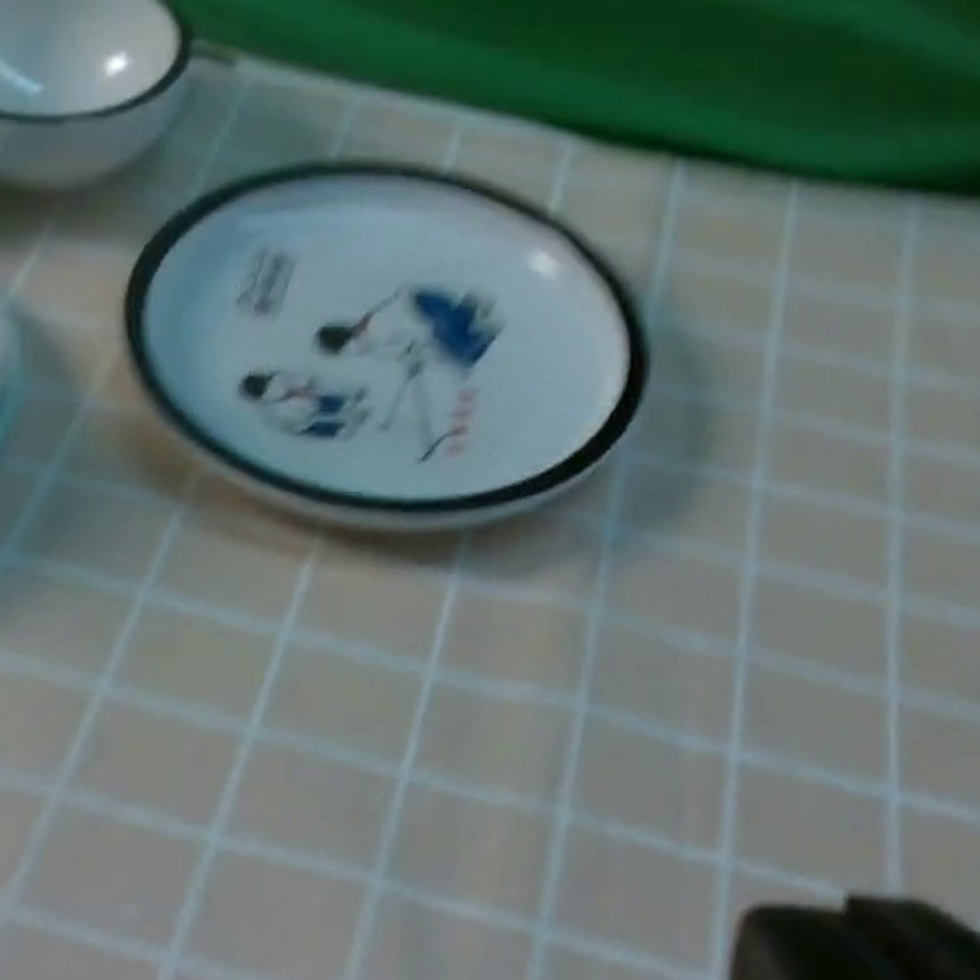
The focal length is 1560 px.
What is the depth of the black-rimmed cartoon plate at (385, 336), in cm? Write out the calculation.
Real span ≈ 18.3 cm
Edges: (128, 326), (644, 369)
Apparent span = √((644 - 128)² + (369 - 326)²) = 518 px
Distance = focal length × real span / apparent span = 1560 × 18.3 / 518 = 55.1 cm
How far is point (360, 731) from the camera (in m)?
0.470
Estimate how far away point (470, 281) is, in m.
0.600
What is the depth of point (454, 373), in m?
0.569
